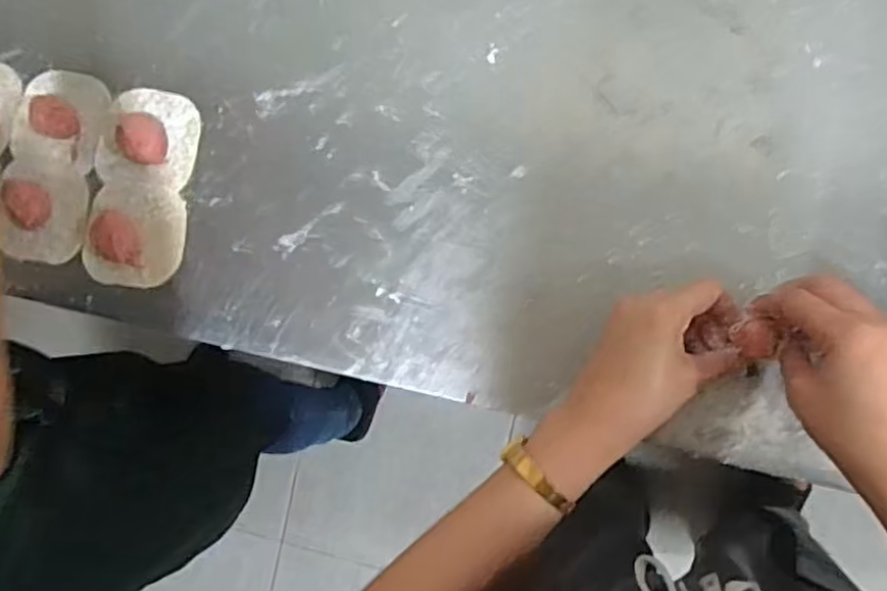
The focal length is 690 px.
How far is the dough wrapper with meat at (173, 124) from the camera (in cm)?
52.9
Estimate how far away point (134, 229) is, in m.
0.522
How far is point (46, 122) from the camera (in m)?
0.527
